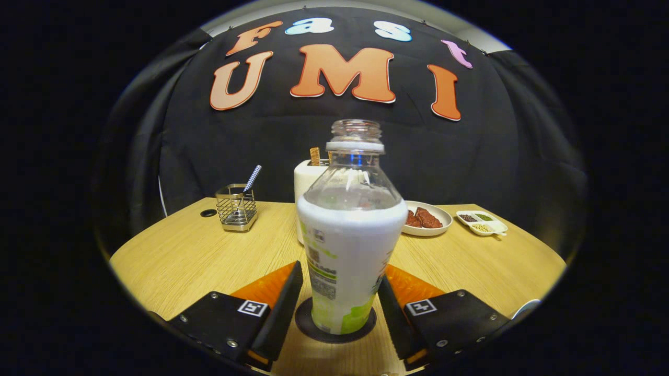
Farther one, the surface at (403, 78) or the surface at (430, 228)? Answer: the surface at (403, 78)
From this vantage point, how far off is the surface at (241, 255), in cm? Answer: approximately 20.6 cm
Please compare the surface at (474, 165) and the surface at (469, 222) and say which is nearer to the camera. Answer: the surface at (469, 222)
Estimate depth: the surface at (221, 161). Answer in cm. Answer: approximately 51.1 cm
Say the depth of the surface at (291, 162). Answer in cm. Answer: approximately 52.1 cm
